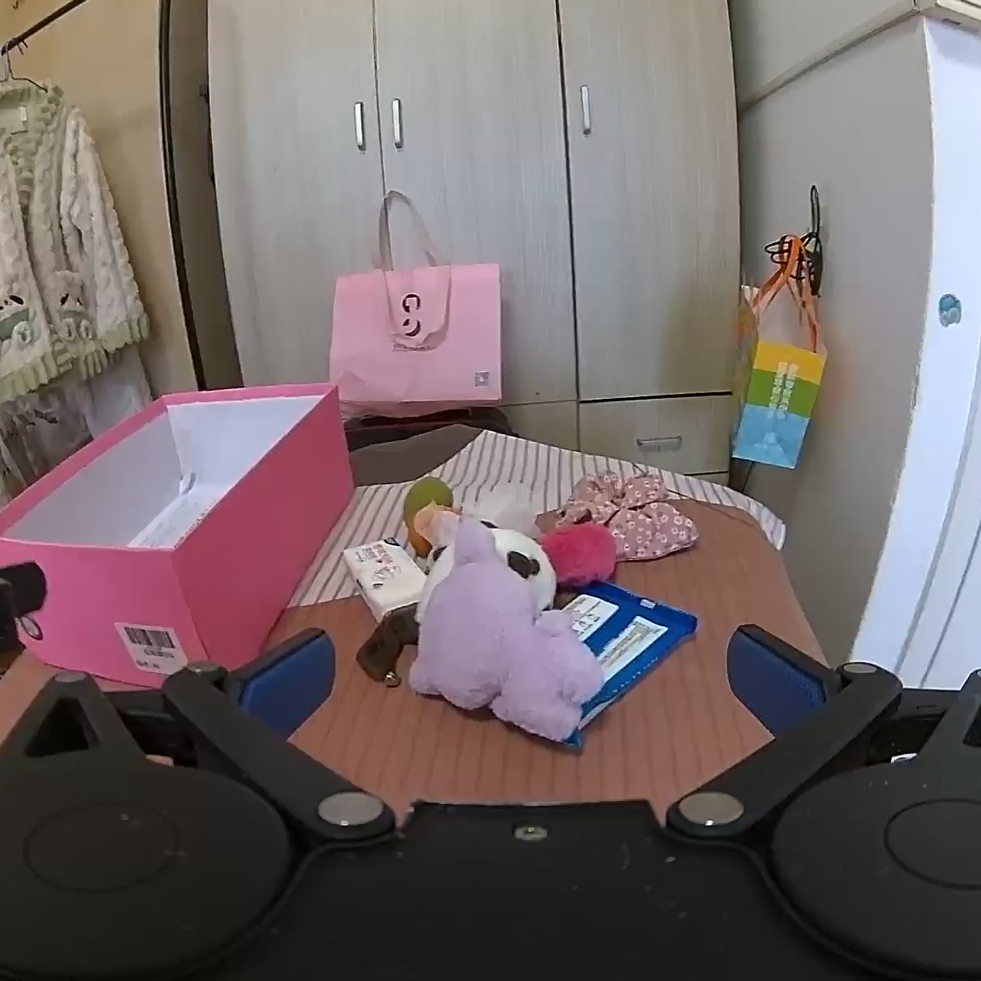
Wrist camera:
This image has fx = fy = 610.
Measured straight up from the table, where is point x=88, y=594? 7.6 centimetres
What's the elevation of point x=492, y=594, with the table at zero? 7.4 centimetres
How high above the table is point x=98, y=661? 1.8 centimetres
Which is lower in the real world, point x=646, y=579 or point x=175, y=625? point x=646, y=579
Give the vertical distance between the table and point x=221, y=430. 7.8 centimetres
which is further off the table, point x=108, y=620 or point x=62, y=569 point x=62, y=569
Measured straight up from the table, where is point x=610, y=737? 0.0 centimetres
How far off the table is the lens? 24.8 centimetres
